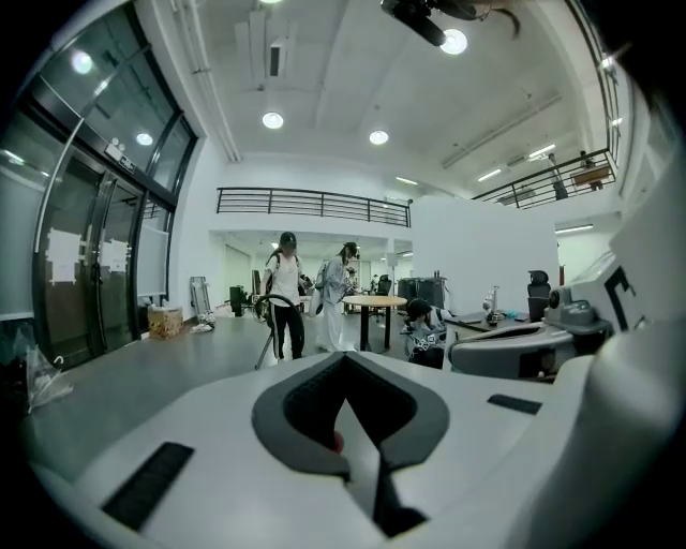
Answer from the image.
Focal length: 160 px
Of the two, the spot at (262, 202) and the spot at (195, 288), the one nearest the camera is the spot at (195, 288).
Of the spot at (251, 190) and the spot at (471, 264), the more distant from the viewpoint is the spot at (251, 190).
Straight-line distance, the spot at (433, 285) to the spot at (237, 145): 6.89m.
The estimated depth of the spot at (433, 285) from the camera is 3.69m.
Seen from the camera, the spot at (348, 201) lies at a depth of 4.96m.
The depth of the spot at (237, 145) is 3.62m.
